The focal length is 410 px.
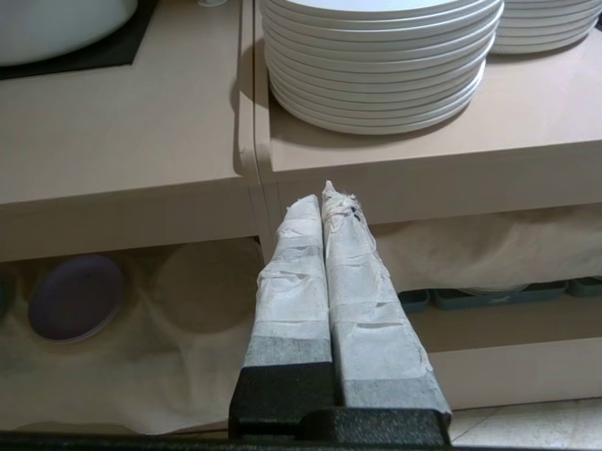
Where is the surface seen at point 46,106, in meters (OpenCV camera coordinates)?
(-0.332, -0.154, 0.504)

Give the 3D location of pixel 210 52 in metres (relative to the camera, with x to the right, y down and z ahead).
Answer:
(-0.131, -0.249, 0.570)

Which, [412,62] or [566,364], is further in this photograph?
[566,364]

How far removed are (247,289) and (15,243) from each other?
0.425 meters

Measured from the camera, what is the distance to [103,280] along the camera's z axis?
0.810 metres

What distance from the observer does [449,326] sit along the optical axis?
791 mm

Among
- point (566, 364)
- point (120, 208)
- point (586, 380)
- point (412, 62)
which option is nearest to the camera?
point (412, 62)

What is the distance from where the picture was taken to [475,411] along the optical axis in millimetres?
1047

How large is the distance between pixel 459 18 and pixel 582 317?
0.710 meters

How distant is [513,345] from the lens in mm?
760

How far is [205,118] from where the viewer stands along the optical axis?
45.9 cm

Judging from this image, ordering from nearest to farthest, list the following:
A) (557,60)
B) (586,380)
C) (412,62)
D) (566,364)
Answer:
(412,62) < (557,60) < (566,364) < (586,380)

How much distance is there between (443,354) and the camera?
2.495ft

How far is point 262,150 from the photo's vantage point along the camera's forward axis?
0.378 meters

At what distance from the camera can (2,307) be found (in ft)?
2.587

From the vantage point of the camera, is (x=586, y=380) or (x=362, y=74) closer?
(x=362, y=74)

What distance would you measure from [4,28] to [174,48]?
23.0 centimetres

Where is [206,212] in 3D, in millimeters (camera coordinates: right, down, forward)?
(-102, -14, 425)

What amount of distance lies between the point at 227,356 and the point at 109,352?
8.83 inches

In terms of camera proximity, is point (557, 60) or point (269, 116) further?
point (557, 60)

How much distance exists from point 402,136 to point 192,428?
2.271ft

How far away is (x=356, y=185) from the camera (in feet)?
1.340

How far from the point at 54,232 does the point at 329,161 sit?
12.09 inches
